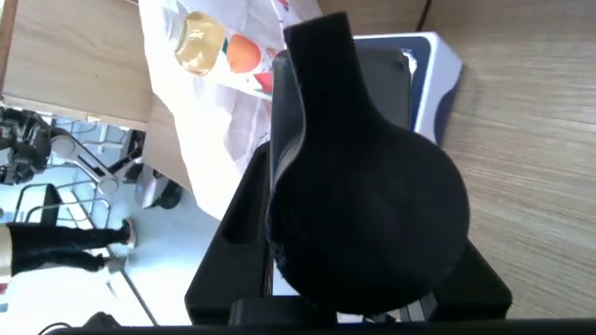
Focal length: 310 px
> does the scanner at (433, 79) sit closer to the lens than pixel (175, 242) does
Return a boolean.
true
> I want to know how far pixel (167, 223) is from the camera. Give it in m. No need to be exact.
I'd say 2.08m.
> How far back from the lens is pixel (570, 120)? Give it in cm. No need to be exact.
About 22cm.
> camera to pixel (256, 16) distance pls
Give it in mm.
It's 411mm away.
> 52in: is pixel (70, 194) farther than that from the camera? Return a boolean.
true
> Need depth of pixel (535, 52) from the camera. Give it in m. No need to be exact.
The camera is 0.23m from pixel (535, 52).
